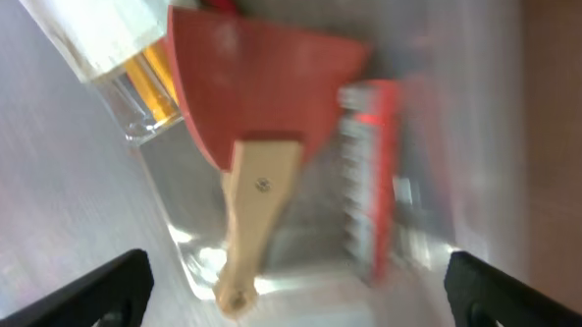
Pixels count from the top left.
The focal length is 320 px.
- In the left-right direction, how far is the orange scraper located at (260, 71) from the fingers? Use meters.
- 0.017 m left
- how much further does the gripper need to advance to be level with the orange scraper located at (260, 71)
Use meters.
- 0.083 m
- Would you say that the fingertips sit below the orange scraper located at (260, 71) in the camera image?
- yes
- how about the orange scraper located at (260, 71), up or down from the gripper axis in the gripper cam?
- up
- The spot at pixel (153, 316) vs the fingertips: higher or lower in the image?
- lower
